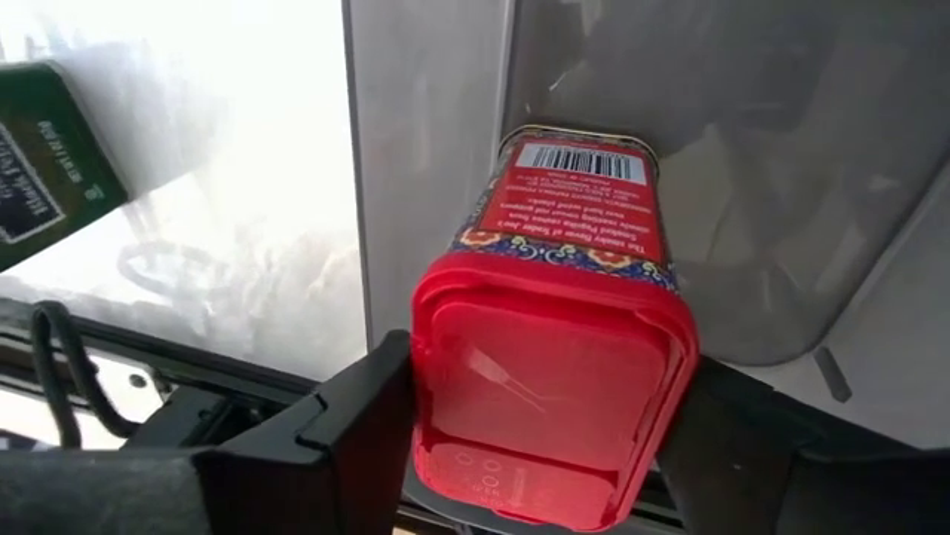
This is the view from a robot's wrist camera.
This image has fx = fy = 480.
1. Fingertips to the lid: how far? Reply in plain English.
My estimate: 3.0 cm.
2. Along the gripper's forward direction, how far do the fingertips have left to the grey tray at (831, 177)? Reply in plain English.
Something like 5.1 cm.
3. How far are the fingers' ends from the red spice tin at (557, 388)? Reply in plain English.
Looks like 3.1 cm.
4. The grey tray, left of the hand or right of it? Reply in plain English.
From what I can see, right.
5. Measure how far the grey tray sits above or below the gripper's centerline in the wrist view. Reply in plain English.
3.3 cm up in the wrist view.
